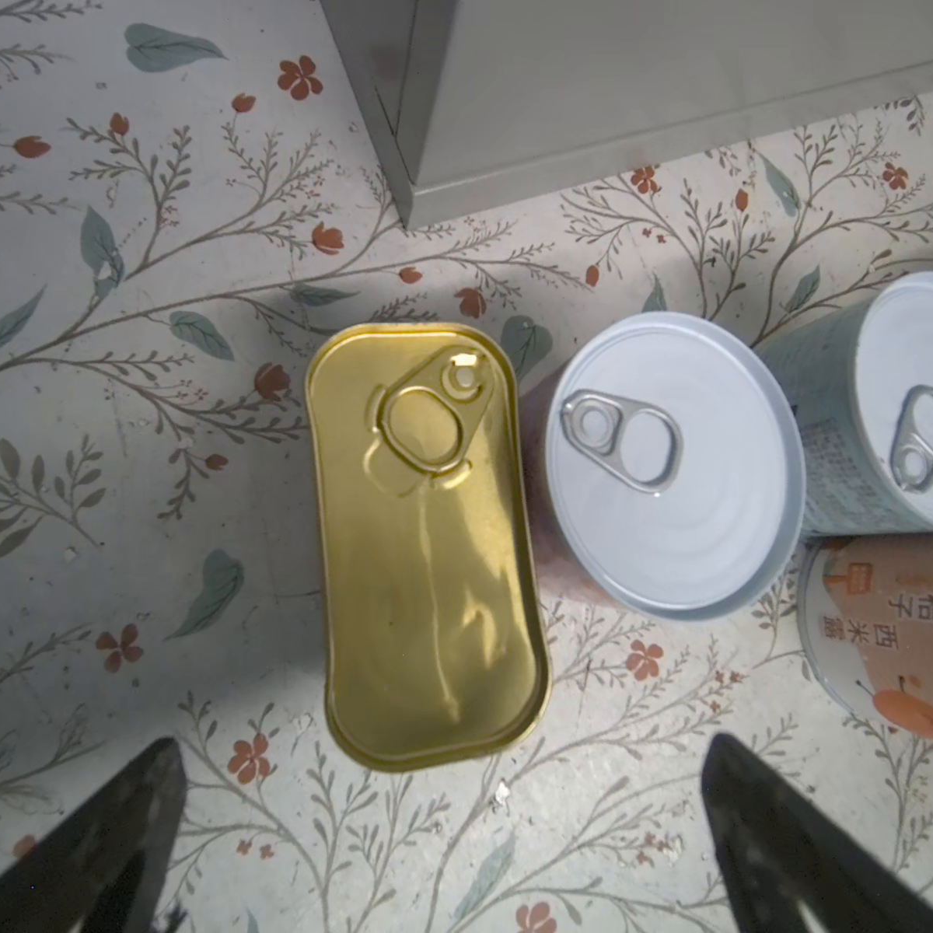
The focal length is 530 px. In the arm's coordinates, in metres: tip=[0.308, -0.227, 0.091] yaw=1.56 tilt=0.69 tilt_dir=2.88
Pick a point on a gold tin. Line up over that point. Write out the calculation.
Gold tin: pixel (437, 655)
Going straight down, the gripper lands at: (410, 725)
Offset right in the picture: about 0.006 m
Offset up in the picture: about 0.014 m
Picture right, in the arm's axes = (cos(yaw), sin(yaw)) = (cos(1.56), sin(1.56)) = (0.011, 1.000)
Picture up, in the arm's axes = (-sin(yaw), cos(yaw)) = (-1.000, 0.011)
Move = offset right * picture right + offset up * picture up = 0.006 * (0.011, 1.000) + 0.014 * (-1.000, 0.011) = (-0.014, 0.006) m
Target = tip + move = (0.308, -0.227) + (-0.014, 0.006) = (0.294, -0.221) m
Distance to move = sqrt((-0.014)^2 + 0.006^2) = 0.015 m
Lined up before the move (within 0.02 m)? 0.015 < 0.02, so yes
